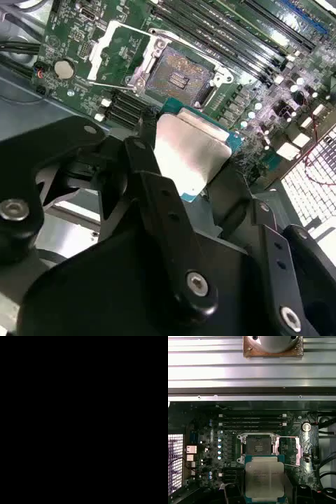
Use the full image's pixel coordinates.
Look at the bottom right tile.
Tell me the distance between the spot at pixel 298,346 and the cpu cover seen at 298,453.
Approximately 27.1 centimetres
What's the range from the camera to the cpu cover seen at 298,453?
Approximately 31.9 centimetres
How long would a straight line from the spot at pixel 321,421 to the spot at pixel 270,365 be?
Approximately 19.5 centimetres
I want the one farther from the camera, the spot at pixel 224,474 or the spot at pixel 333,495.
The spot at pixel 224,474
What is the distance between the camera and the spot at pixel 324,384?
Approximately 35.2 centimetres
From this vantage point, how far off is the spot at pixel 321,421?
Approximately 34.2 centimetres
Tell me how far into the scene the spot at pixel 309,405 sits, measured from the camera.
Approximately 26.7 centimetres
